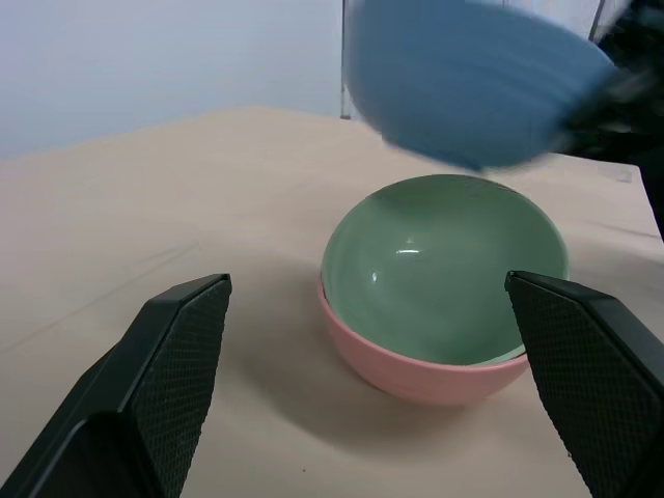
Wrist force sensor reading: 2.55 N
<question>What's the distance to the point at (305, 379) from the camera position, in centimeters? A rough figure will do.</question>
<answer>24 cm</answer>
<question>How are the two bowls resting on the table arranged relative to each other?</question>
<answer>The green bowl is sitting inside the pink bowl.</answer>
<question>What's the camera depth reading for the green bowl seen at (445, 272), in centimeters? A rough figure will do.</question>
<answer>25 cm</answer>
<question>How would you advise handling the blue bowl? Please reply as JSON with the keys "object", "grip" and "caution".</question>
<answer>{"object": "blue bowl", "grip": "hold it gently but firmly by the rim", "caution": "move slowly and avoid knocking other things"}</answer>
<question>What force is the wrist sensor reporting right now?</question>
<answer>The wrist force sensor is reporting 2.55 N.</answer>
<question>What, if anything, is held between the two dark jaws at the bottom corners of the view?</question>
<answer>Nothing, the jaws are open</answer>
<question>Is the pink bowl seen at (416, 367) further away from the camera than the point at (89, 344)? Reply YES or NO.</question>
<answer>NO</answer>
